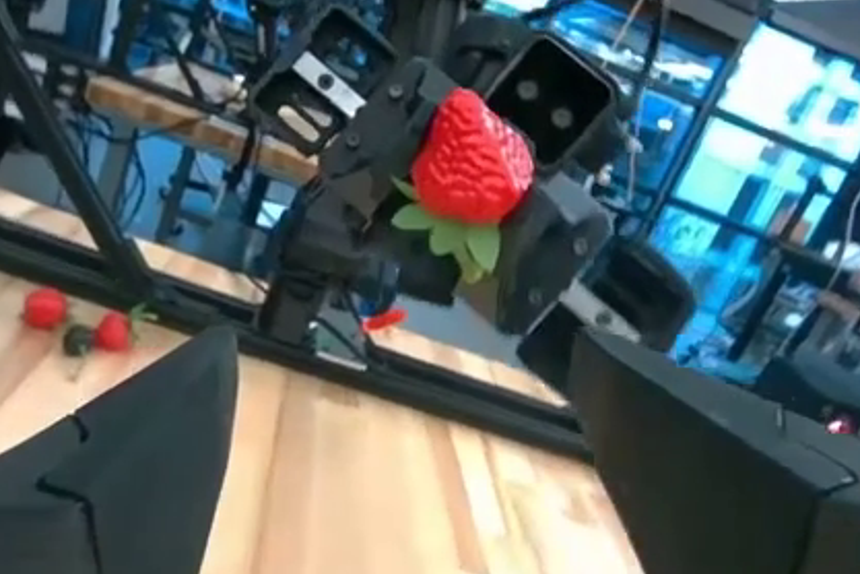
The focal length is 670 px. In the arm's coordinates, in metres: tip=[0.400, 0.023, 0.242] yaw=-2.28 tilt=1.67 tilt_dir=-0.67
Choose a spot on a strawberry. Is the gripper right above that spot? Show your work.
Strawberry: pixel (471, 170)
Spot straight below the gripper: below the picture
Error right in the picture: about 0.010 m
Error up in the picture: about 0.072 m
Picture right, in the arm's axes = (cos(yaw), sin(yaw)) = (cos(-2.28), sin(-2.28)) = (-0.651, -0.759)
Picture up, in the arm's axes = (-sin(yaw), cos(yaw)) = (0.759, -0.651)
Move = error right * picture right + error up * picture up = 0.010 * (-0.651, -0.759) + 0.072 * (0.759, -0.651) = (0.048, -0.054) m
Target = tip + move = (0.400, 0.023) + (0.048, -0.054) = (0.448, -0.031) m
Length of the move = sqrt(0.048^2 + (-0.054)^2) = 0.072 m
Lined up (within 0.02 m)? 0.072 >= 0.02, so no
